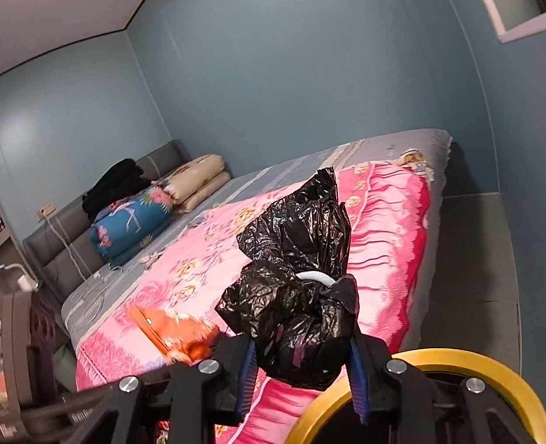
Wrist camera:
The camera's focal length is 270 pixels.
Input: Not the pixel distance, the real one: how far is the point at 442,146 from the point at 299,135? Report lengths in cm.
Output: 102.4 centimeters
Input: Not the pixel distance, the real one: how far is the point at 327,270 from the point at 248,294? Report lengths in cm.
Output: 4.2 centimeters
Input: Not the pixel distance, the real one: how far is the point at 191,31 from the point at 186,142? Report lengths in cm.
Output: 115.2 centimeters
Input: Which has the larger depth value, the point at 186,142 or the point at 442,146?
Output: the point at 186,142
Input: camera to the point at 327,270 distance pls
Report lengths in cm.
Output: 12.9 centimeters
